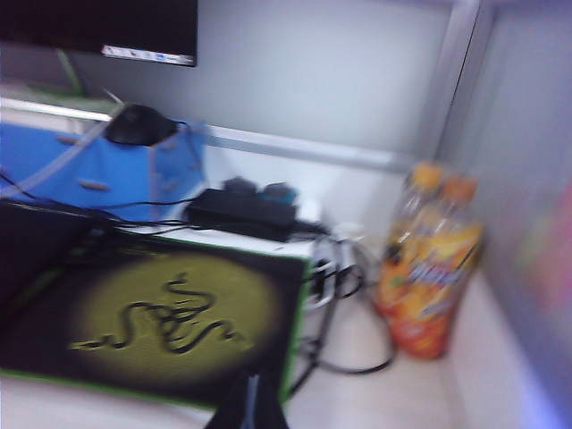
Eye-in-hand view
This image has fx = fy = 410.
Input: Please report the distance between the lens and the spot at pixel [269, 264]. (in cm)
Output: 52.4
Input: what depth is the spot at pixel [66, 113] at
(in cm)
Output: 57.3
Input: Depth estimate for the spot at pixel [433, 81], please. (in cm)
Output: 63.3
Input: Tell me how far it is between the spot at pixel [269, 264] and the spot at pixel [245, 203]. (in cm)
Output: 13.0
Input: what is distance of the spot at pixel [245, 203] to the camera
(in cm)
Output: 61.7
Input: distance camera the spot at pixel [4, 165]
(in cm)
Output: 56.9
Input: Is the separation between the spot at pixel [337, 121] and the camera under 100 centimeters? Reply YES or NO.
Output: YES
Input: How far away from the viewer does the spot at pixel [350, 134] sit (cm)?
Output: 69.6
